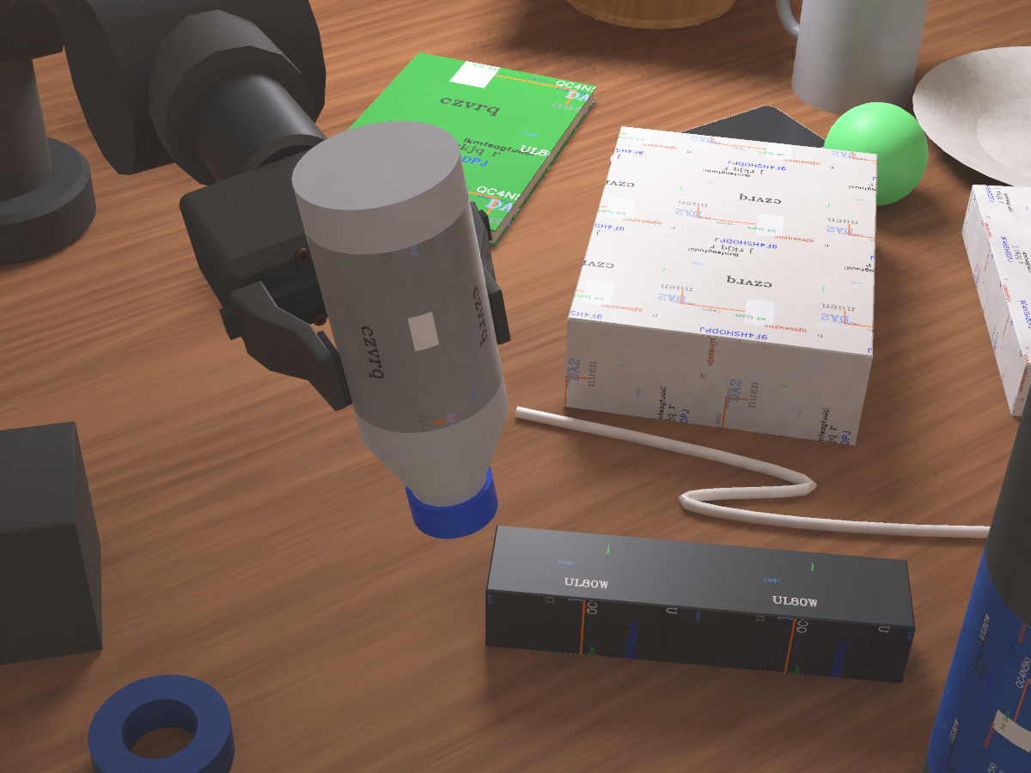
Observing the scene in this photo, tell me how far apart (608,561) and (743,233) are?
0.843 feet

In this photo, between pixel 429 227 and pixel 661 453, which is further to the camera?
pixel 661 453

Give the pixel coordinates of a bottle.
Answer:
(409,312)

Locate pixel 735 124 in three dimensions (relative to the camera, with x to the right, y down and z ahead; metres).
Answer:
(0.154, -0.183, 1.106)

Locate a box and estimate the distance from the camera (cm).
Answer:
[729,287], 85.9 cm

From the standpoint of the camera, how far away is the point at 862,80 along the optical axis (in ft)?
3.66

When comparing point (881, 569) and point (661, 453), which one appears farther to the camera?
point (661, 453)

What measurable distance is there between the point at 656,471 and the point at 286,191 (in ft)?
1.10

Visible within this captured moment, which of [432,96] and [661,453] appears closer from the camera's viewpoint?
[661,453]

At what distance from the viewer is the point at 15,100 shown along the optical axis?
93.5cm

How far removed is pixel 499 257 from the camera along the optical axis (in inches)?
38.88

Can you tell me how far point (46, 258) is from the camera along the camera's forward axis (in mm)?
978

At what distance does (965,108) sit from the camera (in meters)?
1.13

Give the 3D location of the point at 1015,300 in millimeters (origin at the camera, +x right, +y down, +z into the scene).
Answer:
(284, -49, 896)

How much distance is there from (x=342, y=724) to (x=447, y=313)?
0.956 feet

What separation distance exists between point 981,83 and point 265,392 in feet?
1.95

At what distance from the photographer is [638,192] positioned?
36.76 inches

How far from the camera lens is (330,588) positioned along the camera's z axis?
30.05 inches

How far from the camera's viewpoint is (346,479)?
824 mm
